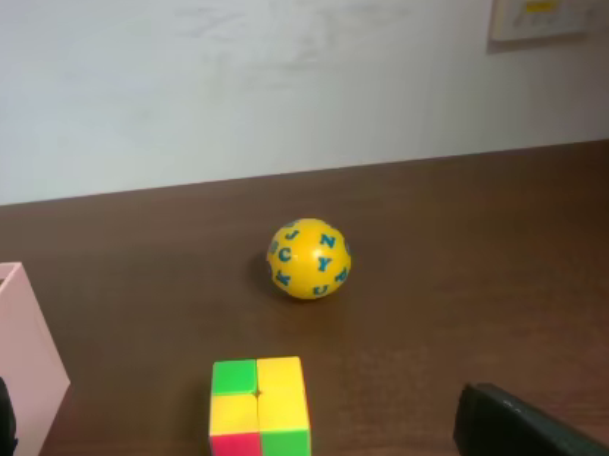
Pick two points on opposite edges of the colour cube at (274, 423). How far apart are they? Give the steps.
Real size ≈ 4.8 cm
Opposite edges: (211, 427), (309, 422)
Size in pixels = √((309 − 211)² + (427 − 422)²) = 98 px
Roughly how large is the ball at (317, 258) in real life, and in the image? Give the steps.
Real size ≈ 6.3 cm
Opposite edges: (267, 258), (349, 258)
Size in pixels = 349 − 267 = 82 px
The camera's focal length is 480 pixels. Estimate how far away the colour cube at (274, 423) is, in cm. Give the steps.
Distance = focal length × real size ÷ size in pixels = 480 × 4.8 ÷ 98 = 23.5 cm
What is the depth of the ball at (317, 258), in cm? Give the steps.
Distance = focal length × real size ÷ size in pixels = 480 × 6.3 ÷ 82 = 36.9 cm
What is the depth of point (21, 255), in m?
0.504
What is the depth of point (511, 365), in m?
0.313
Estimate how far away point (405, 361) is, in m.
0.326
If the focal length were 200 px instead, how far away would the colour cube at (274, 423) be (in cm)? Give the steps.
Distance = focal length × real size ÷ size in pixels = 200 × 4.8 ÷ 98 = 9.8 cm
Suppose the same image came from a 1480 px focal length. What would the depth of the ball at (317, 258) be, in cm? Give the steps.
Distance = focal length × real size ÷ size in pixels = 1480 × 6.3 ÷ 82 = 113.7 cm
